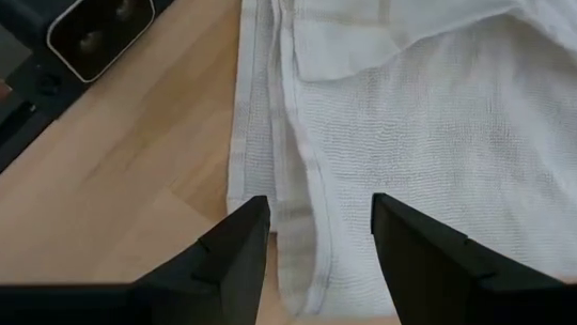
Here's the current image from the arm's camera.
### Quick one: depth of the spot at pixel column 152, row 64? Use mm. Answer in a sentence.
From where the picture was taken, the spot at pixel column 152, row 64 is about 158 mm away.

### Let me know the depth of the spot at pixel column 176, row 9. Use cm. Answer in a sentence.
The estimated depth of the spot at pixel column 176, row 9 from the camera is 16.3 cm.

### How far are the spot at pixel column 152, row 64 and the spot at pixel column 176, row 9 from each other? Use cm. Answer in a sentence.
In the real scene, the spot at pixel column 152, row 64 and the spot at pixel column 176, row 9 are separated by 3.0 cm, point to point.

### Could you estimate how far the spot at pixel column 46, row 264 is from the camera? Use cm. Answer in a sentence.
The camera sees the spot at pixel column 46, row 264 at a depth of 14.1 cm.

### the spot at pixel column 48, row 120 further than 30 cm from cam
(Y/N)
N

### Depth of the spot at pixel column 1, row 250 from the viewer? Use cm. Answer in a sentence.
Measured from the camera, the spot at pixel column 1, row 250 is 13.7 cm away.

